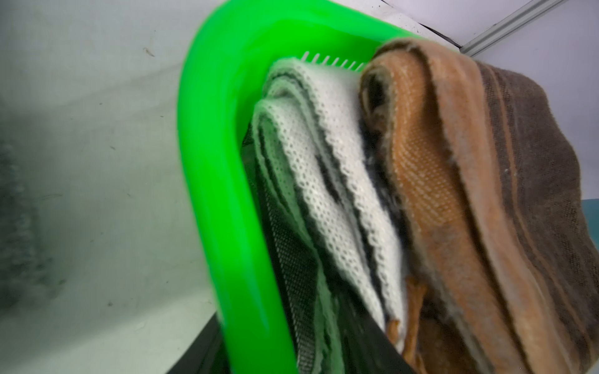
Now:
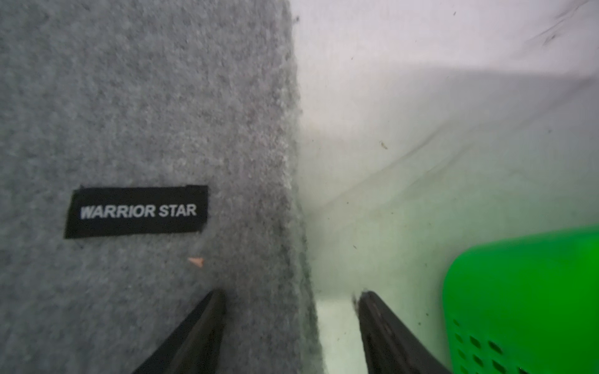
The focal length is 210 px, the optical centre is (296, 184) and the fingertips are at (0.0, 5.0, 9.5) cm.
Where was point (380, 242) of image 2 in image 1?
[146, 143]
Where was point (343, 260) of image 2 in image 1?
[97, 160]
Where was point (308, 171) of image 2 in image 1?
[34, 65]
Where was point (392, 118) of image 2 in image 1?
[160, 29]
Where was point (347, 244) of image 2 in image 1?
[101, 145]
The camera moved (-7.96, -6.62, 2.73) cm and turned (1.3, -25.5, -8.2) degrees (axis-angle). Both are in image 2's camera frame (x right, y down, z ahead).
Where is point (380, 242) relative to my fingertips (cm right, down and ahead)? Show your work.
Match in image 1: (146, 143)
Lens distortion: small
Corrected for the turn = (146, 143) rotated by (-1.3, 25.5, 8.2) degrees = (264, 143)
Parallax in x = 264 - 380 = -116 px
Pixels from centre = 264 - 296 = -32 px
Depth = (focal length * move right - pixels from centre * move ahead) / parallax = (210 * (-7.96) - (-32) * 2.73) / (-116) = (-1671.6 - (-87.36)) / (-116) = -1584.24 / (-116) = 13.7 cm
Right of the camera ~ 5.4 cm
Down from the camera ~ 3.6 cm
Offset = (right, down, depth) - fingertips = (5.4, 3.6, 13.7) - (0.0, 5.0, 9.5) = (5.4, -1.4, 4.2) cm
Between the fingers? no
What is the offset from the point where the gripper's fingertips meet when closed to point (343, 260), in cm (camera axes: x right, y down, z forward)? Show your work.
Match in image 1: (97, 160)
Lens distortion: small
Corrected for the turn = (97, 160) rotated by (-1.3, 25.5, 8.2) degrees = (231, 154)
Parallax in x = 231 - 343 = -112 px
Pixels from centre = 231 - 296 = -65 px
Depth = (focal length * move right - pixels from centre * move ahead) / parallax = (210 * (-7.96) - (-65) * 2.73) / (-112) = (-1671.6 - (-177.45)) / (-112) = -1494.15 / (-112) = 13.3 cm
Right of the camera ~ 3.0 cm
Down from the camera ~ 4.5 cm
Offset = (right, down, depth) - fingertips = (3.0, 4.5, 13.3) - (0.0, 5.0, 9.5) = (3.0, -0.5, 3.8) cm
Between the fingers? no
